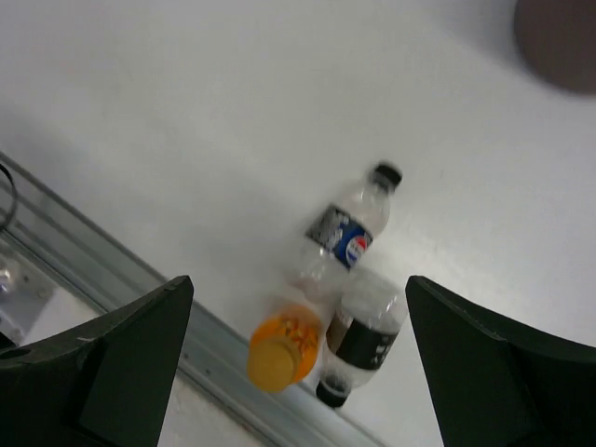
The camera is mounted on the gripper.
Let me know the depth of the Pepsi bottle at 345,236. Answer in centimeters. No need to be exact. Answer: 34 centimeters
Taking depth into account, what's the distance between the Pepsi bottle at 345,236 and the dark-labelled bottle at 365,332 (centimeters)? No need to be exact. Answer: 9 centimeters
Checking: how far is the dark-labelled bottle at 365,332 from my camera right now (centimeters)? No need to be exact. Answer: 32 centimeters
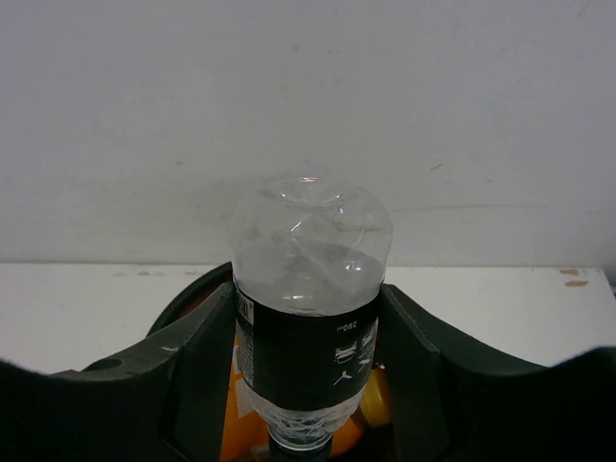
Let me know the depth of the spot at pixel 517,384. Answer in centimeters. No need to be exact. Answer: 5 centimeters
Taking depth into account, what's the distance between the spot at pixel 494,207 and the spot at pixel 280,335 (centimeters)? No need to be exact. Answer: 40 centimeters
Checking: how far is the spot at pixel 280,335 from my camera right now (centimeters)? No need to be exact. Answer: 13 centimeters
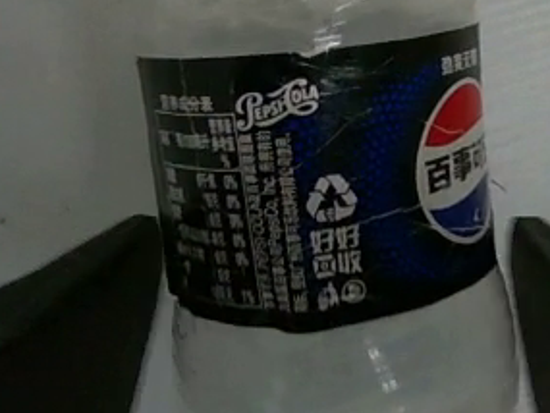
Let me know the depth of the spot at pixel 352,408. Answer in centimeters. No need to be exact. Answer: 12 centimeters
Taking depth into account, what's the distance between the spot at pixel 404,37 and the spot at pixel 257,319 (centimeters)? No need to be exact. Answer: 5 centimeters
Checking: how far is the spot at pixel 126,97 from my camera right now (centimeters)? No need to be exact. Answer: 15 centimeters
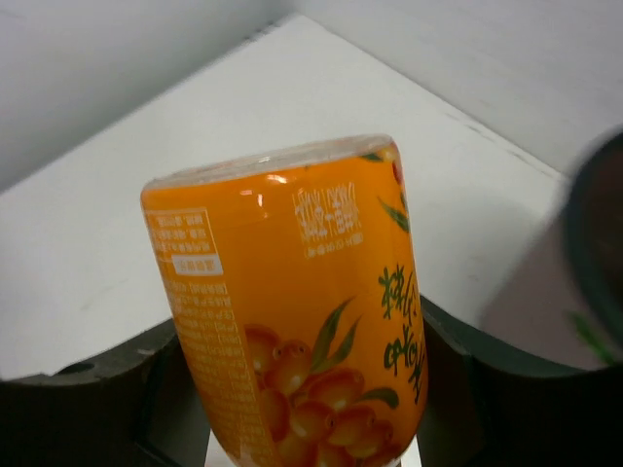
Let me know the depth of the orange plastic bottle at 292,292. Answer in centimeters. No need to be exact. Answer: 7 centimeters
Taking depth into account, what's the distance between the orange plastic bottle at 292,292 and the spot at pixel 238,64 (centimeters)? No need to be exact. Answer: 69 centimeters
Checking: how far is the spot at pixel 227,56 from my camera right now (centimeters)? No need to be exact. Answer: 69 centimeters
